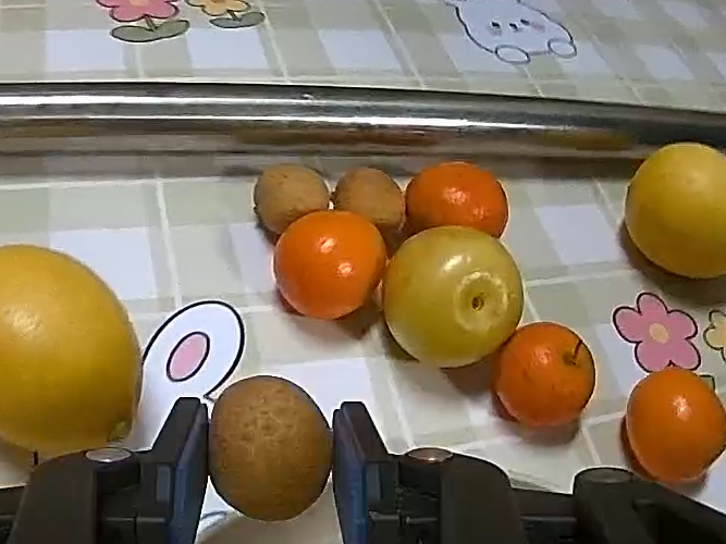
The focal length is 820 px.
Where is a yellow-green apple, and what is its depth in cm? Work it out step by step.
Position in the image: (453, 296)
Edge pixels: (452, 224), (452, 368)
Size in pixels = 368 - 224 = 144 px
Real size ~ 4.4 cm
Distance = focal length * real size / size in pixels = 820 * 4.4 / 144 = 25.1 cm
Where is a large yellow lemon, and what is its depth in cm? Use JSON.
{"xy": [37, 347], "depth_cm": 19.5}
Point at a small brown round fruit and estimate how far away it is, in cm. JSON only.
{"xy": [271, 448], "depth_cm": 13.4}
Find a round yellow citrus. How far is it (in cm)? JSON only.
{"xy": [692, 211], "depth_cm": 28.3}
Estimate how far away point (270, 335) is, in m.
0.265
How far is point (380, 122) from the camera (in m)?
0.309
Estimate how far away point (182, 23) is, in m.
0.372
